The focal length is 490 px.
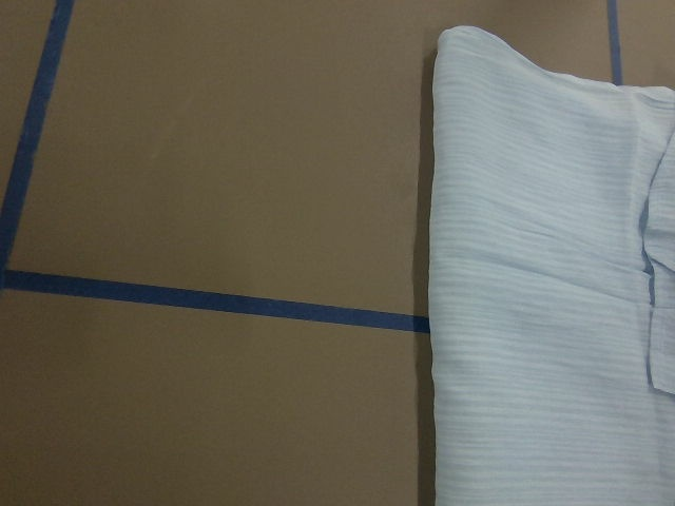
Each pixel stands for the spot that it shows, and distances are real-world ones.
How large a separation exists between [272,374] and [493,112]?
0.228 meters

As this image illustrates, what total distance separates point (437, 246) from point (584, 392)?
0.135m

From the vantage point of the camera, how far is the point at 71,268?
25.9 cm

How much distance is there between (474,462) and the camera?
0.924 ft

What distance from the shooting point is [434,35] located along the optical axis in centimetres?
35.1

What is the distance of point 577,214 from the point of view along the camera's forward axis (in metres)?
0.342

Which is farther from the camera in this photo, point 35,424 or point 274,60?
point 274,60

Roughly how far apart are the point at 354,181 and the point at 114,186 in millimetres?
140

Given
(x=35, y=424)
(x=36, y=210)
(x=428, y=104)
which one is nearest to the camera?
(x=35, y=424)

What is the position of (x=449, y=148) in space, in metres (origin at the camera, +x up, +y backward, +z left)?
(0.071, -0.321, -0.073)

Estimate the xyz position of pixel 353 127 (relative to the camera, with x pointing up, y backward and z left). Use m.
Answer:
(0.084, -0.318, -0.010)

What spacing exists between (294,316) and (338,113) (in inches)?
5.29

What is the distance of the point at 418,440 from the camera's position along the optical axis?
0.937 ft

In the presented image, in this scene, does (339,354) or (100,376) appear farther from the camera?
(339,354)

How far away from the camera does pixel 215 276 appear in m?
0.276

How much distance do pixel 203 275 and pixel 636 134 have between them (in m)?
0.331

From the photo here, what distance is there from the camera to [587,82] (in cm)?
37.3

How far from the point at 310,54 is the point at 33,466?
0.281 metres

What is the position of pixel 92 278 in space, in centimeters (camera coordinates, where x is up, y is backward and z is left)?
(-1.2, -26.0, 13.0)

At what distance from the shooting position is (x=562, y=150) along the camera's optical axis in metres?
0.352

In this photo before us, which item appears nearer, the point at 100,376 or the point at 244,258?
the point at 100,376

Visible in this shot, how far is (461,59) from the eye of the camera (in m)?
0.337

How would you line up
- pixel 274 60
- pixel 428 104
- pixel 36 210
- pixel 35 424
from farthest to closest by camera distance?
pixel 428 104 → pixel 274 60 → pixel 36 210 → pixel 35 424
